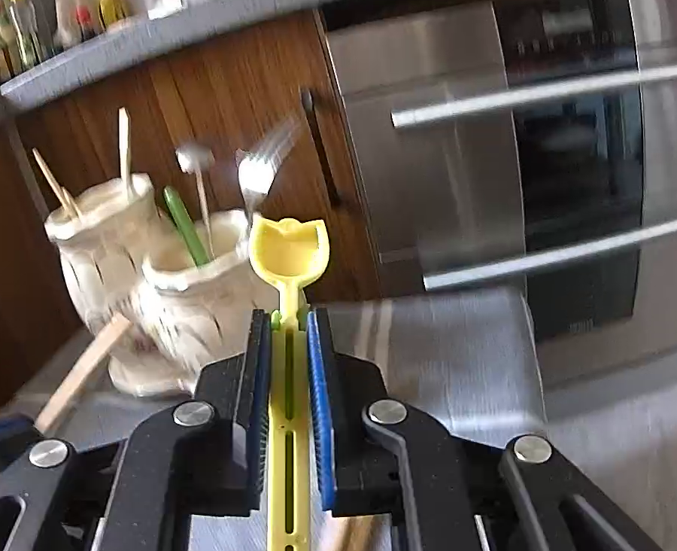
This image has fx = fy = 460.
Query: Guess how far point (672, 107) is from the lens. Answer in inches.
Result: 18.6 inches.
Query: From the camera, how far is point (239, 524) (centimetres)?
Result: 22.6 centimetres.
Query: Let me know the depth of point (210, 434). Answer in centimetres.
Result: 8.0 centimetres.
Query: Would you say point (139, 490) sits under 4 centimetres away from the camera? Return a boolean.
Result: False
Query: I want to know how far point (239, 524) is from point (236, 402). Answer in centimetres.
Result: 17.9 centimetres.
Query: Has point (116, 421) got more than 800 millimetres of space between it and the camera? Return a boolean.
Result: False
